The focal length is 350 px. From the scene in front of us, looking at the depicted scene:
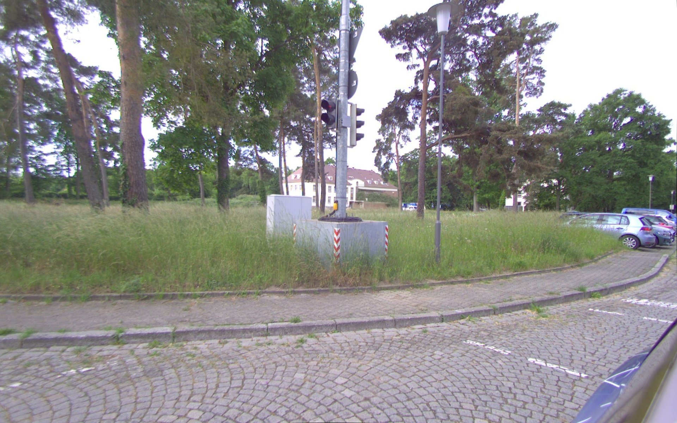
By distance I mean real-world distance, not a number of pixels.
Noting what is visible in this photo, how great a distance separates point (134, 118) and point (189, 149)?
26.1ft

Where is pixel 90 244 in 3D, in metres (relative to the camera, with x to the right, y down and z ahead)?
(-3.93, 0.57, 5.65)

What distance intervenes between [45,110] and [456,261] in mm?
46692

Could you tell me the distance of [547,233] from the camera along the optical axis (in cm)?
944

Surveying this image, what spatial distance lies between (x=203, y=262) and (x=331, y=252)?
7.26 feet

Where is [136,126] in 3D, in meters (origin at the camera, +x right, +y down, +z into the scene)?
(-5.59, -2.21, 9.93)

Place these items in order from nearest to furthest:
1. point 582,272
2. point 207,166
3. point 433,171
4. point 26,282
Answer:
point 26,282 < point 582,272 < point 207,166 < point 433,171

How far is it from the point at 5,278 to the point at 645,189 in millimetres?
91710

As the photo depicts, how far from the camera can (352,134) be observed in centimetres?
733

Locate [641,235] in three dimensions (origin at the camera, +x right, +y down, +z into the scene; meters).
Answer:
(12.39, 1.08, 14.12)

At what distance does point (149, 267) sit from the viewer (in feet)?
19.4

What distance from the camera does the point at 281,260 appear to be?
20.3ft

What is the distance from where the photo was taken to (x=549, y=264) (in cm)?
842

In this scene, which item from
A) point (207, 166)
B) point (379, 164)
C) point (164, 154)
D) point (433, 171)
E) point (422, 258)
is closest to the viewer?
point (422, 258)

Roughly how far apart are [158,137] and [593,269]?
1630cm

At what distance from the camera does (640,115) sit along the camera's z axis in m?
69.8

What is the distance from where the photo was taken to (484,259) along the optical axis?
748cm

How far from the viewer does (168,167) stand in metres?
17.8

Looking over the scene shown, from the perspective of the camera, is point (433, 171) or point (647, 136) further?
point (647, 136)

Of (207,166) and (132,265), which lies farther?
(207,166)

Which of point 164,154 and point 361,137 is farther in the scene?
point 164,154

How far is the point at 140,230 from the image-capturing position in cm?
663

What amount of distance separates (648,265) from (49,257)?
1356 cm
